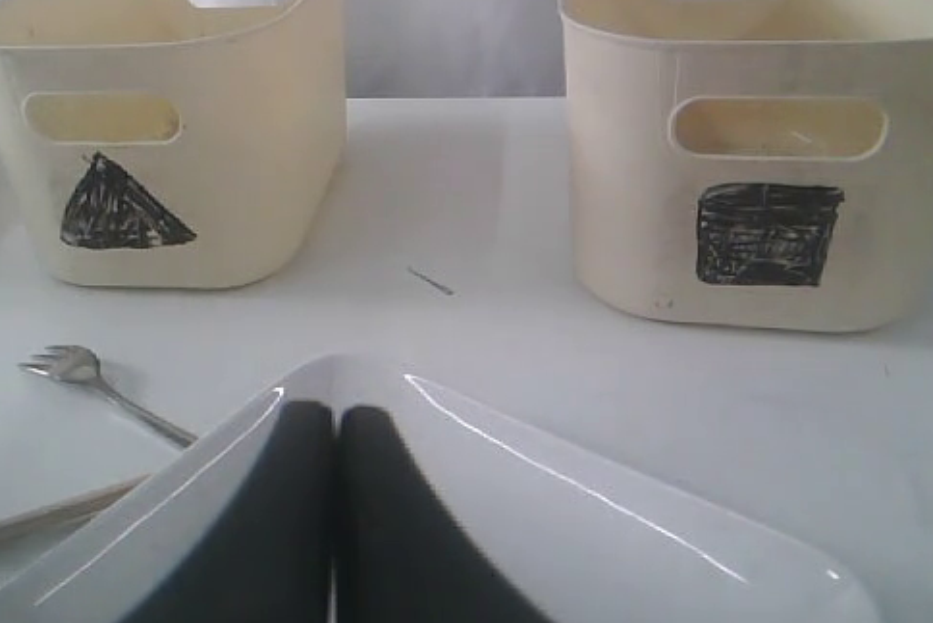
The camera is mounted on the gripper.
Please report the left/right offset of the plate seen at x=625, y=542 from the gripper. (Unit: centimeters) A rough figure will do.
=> Right 11 cm.
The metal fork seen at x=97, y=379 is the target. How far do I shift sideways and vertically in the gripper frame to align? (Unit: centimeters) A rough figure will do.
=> Left 12 cm, then down 17 cm.
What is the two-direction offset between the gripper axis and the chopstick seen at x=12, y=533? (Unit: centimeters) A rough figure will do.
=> Left 13 cm, then down 19 cm.
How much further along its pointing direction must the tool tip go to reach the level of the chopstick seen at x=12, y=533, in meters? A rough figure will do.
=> Approx. 0.22 m.
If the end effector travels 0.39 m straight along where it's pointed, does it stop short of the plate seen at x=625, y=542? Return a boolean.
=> False
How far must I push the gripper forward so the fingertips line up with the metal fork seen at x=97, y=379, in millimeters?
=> Approx. 323 mm.
